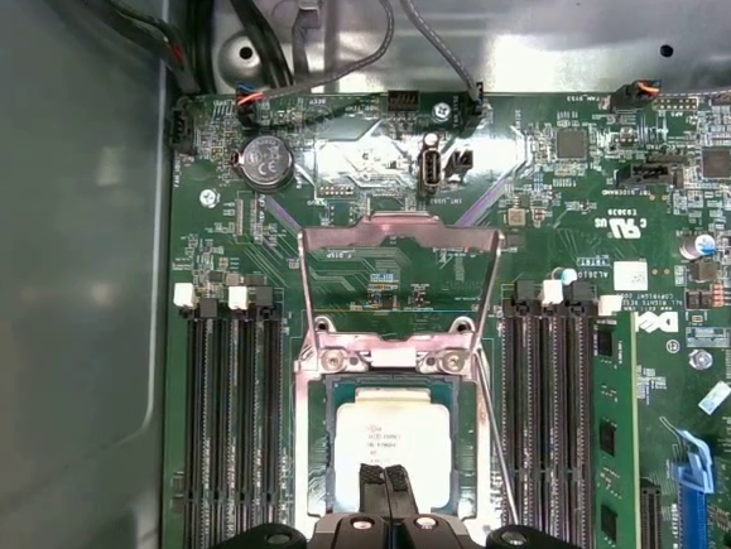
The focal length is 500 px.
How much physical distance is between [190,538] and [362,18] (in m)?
0.230

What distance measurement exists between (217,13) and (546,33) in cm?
14.8

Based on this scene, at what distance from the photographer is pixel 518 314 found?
0.193 metres

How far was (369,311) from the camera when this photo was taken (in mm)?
199

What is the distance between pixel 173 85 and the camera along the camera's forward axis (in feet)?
0.667

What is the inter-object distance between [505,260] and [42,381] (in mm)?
161

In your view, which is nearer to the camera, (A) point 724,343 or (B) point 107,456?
(B) point 107,456

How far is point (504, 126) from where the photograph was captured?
0.204 m

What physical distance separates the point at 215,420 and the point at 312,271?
6.9cm

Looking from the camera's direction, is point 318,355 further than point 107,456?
Yes

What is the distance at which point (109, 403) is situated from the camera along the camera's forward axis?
0.532 feet

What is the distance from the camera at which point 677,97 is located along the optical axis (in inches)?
8.03

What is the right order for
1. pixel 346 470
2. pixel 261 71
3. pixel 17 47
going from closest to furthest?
pixel 17 47
pixel 346 470
pixel 261 71

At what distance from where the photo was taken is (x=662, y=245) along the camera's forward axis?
199mm

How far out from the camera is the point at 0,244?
11.3cm

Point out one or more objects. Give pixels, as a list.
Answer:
- cpu cover (399, 231)

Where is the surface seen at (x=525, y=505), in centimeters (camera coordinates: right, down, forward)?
(6.1, 8.9, 19.1)

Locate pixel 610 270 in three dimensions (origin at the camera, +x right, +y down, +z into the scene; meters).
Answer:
(0.097, -0.001, 0.199)
